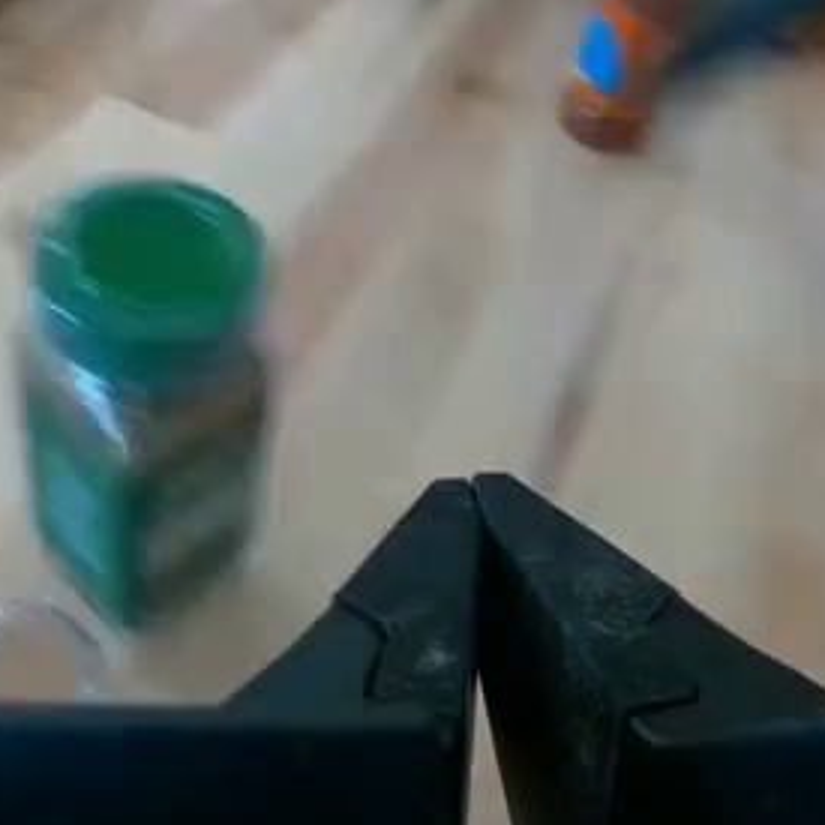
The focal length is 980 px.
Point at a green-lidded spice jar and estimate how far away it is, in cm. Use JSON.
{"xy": [145, 379], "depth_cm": 17.5}
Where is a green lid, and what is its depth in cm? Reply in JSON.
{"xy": [145, 271], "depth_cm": 17.8}
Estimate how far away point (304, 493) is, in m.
0.280
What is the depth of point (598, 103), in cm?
41.4
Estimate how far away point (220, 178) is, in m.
0.369
